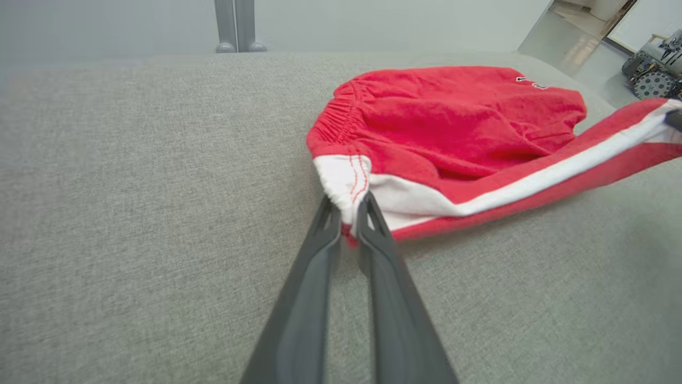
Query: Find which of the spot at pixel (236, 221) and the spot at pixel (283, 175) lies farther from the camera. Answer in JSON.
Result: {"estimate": "spot at pixel (283, 175)"}
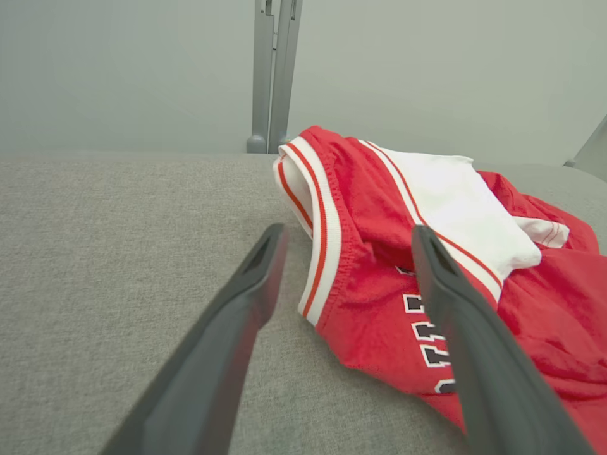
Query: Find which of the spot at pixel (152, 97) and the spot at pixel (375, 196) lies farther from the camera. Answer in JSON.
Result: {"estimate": "spot at pixel (152, 97)"}
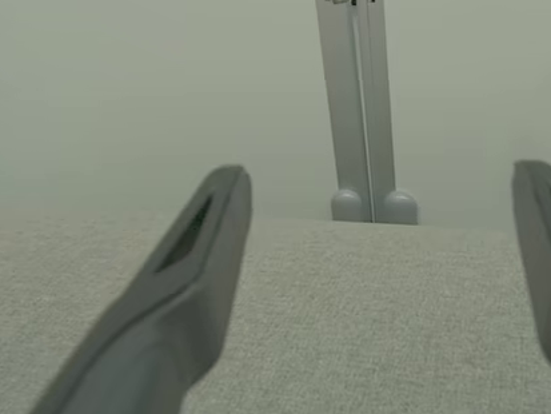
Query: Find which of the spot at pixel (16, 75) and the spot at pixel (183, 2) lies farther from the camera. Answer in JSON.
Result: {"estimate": "spot at pixel (16, 75)"}
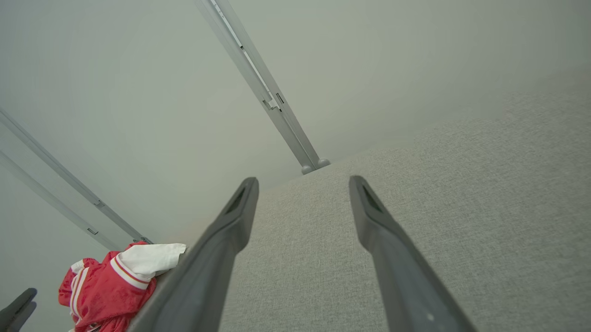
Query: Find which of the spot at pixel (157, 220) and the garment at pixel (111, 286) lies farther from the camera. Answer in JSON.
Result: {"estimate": "spot at pixel (157, 220)"}
